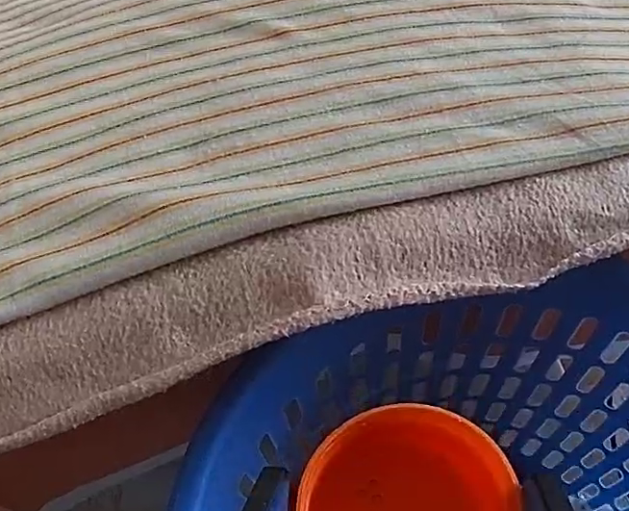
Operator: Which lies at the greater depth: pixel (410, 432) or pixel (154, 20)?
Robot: pixel (154, 20)
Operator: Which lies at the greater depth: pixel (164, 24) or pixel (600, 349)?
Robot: pixel (600, 349)
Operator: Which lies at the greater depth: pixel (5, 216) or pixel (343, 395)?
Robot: pixel (343, 395)
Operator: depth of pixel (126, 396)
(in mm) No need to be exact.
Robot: 137 millimetres
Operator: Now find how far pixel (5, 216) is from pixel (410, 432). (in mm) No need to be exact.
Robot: 130 millimetres
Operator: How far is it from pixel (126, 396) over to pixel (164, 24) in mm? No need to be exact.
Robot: 138 millimetres
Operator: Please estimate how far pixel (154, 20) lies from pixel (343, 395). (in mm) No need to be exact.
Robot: 177 millimetres
